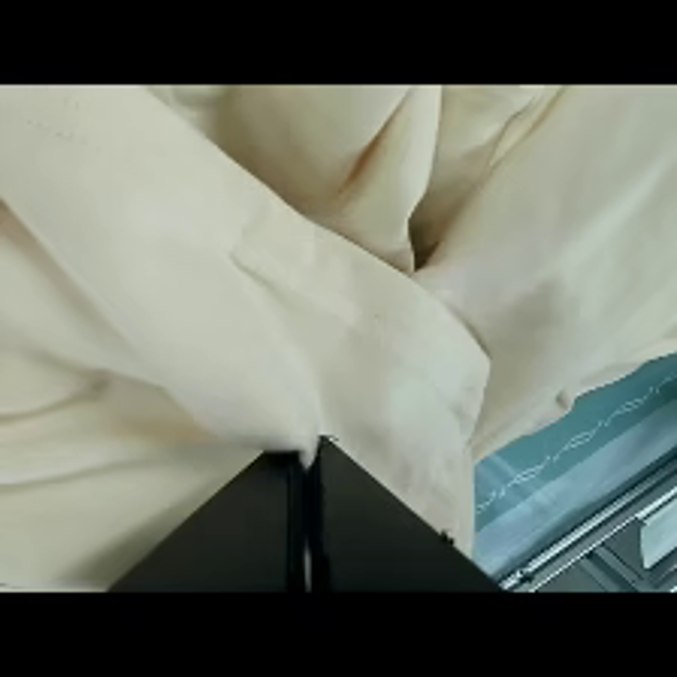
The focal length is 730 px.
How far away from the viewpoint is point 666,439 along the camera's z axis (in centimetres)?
41.7

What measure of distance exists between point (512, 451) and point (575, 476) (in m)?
0.060

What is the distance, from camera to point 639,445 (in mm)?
404

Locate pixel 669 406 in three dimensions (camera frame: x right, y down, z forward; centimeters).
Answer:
(19.6, 3.1, 40.1)

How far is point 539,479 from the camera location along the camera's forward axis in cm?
36.8

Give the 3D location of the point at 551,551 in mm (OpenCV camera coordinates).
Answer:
(131, 111, 402)

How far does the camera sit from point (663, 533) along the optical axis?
17.19 inches

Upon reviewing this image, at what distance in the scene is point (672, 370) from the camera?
0.389 meters

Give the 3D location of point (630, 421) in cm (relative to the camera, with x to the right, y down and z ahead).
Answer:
(16.9, 3.8, 38.9)

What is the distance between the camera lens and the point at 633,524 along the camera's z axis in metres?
0.414

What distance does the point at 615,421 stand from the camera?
381 mm

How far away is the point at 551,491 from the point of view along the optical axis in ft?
1.240

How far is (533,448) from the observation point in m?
0.355

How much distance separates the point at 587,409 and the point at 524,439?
0.043m

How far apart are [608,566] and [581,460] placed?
0.069m
